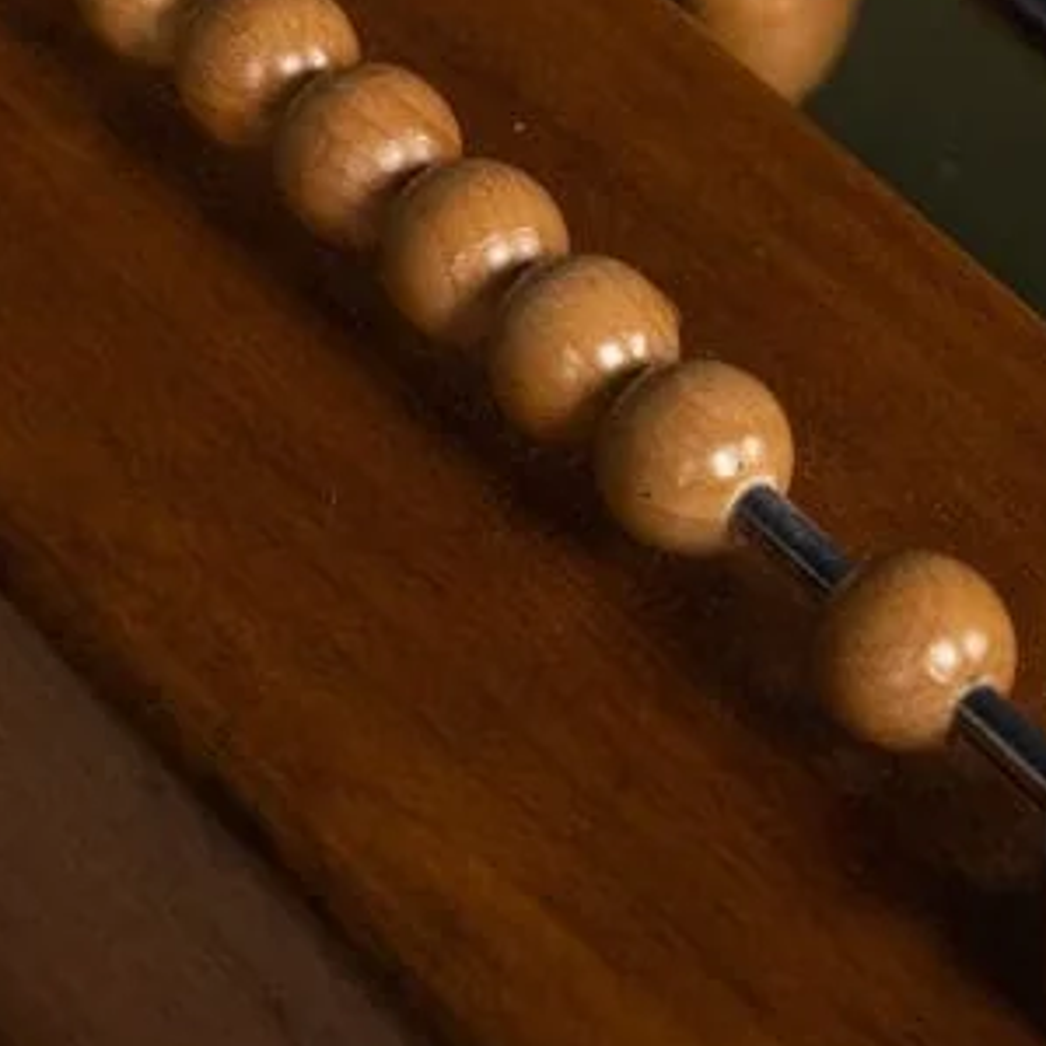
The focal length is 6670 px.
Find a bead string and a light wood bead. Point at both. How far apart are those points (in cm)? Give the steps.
Bead string: at (400, 187), depth: about 88.2 cm
Light wood bead: at (575, 344), depth: about 84.9 cm
Offset in the image plane: about 3.1 cm
Depth offset = 88.2 - 84.9 = 3.3 cm
Straight-line distance = sqrt(offset in the image plane^2 + depth offset^2) = sqrt(3.1^2 + 3.3^2) = 4.5 cm
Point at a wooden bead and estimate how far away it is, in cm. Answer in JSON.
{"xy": [911, 648], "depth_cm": 80.8}
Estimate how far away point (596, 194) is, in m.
0.90
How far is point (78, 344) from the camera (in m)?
0.88
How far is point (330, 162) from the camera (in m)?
0.88
